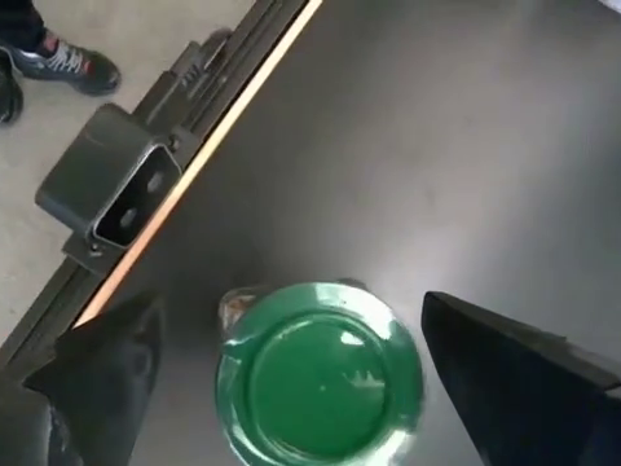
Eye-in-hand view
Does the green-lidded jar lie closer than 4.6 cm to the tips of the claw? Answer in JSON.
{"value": true}
